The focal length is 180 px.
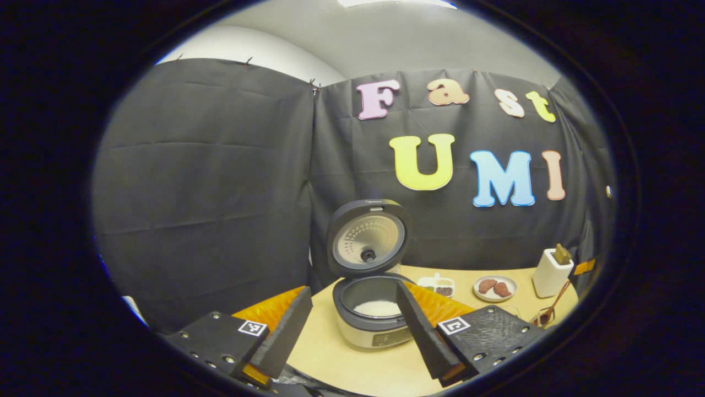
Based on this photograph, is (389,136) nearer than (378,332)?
No

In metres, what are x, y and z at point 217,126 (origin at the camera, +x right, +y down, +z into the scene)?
(-0.699, -0.453, 0.626)

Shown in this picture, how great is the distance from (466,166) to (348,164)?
2.263ft

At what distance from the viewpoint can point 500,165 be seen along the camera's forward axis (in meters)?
0.653

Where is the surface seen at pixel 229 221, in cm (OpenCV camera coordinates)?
(-60.3, 10.2, 71.0)

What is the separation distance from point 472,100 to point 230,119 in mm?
1359

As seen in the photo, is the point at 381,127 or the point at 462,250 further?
the point at 381,127

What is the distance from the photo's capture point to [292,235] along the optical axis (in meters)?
0.996

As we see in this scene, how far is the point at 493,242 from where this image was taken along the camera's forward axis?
691mm

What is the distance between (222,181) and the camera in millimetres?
685

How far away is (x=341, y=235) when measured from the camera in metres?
0.442

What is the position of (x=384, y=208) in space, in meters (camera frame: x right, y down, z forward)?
(0.076, 0.013, 0.424)

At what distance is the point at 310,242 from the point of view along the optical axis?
3.803 feet

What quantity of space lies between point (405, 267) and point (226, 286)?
966 mm

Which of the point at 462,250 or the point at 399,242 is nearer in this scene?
the point at 399,242

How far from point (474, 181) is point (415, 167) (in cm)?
33.2

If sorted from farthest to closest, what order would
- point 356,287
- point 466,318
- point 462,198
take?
1. point 462,198
2. point 356,287
3. point 466,318

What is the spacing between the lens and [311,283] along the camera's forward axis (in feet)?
3.575

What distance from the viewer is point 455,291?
0.562 metres

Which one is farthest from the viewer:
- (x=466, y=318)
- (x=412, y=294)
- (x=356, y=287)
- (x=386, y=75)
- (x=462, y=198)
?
(x=386, y=75)

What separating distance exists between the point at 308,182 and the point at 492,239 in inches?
46.21

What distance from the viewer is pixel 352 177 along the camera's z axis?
105.7cm

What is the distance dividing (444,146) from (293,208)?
3.088 ft
